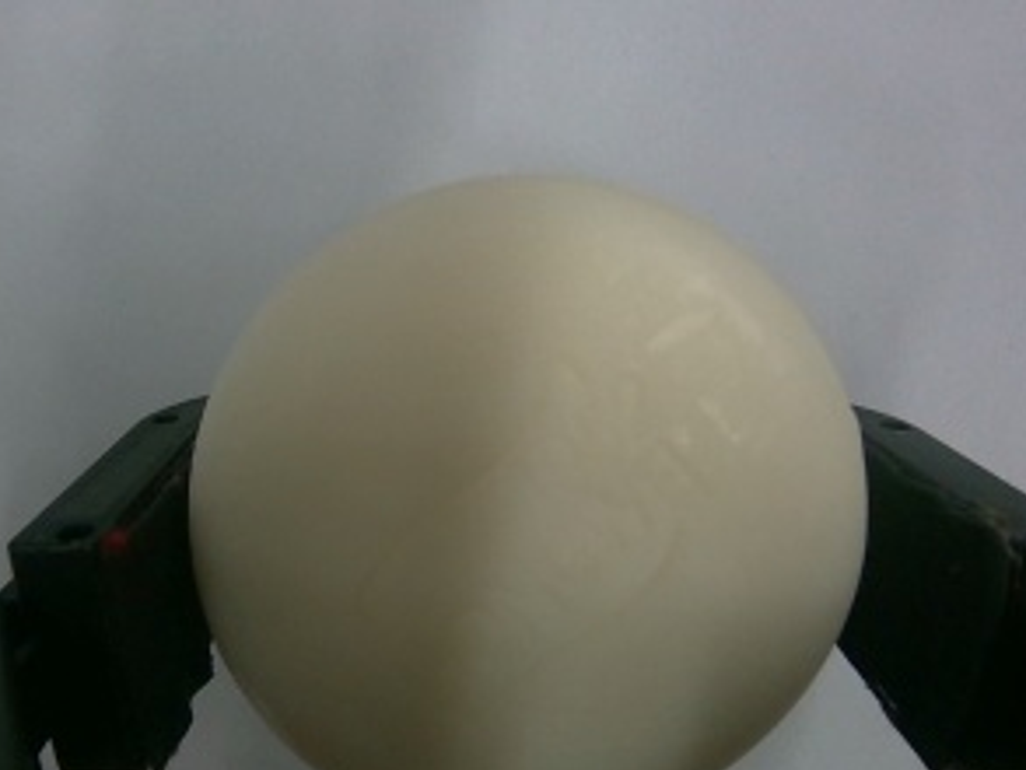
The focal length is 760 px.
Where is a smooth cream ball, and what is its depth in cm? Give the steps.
Pixel: (527, 484)
Edge pixels: (289, 744), (762, 271)
Size in the image = sqrt((762 - 289)^2 + (744 - 271)^2) = 669 px
Physical size: about 6.4 cm
Distance from the camera = focal length * physical size / size in the image = 760 * 6.4 / 669 = 7.3 cm
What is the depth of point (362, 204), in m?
0.102
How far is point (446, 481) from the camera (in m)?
0.068
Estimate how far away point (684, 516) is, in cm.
6.8
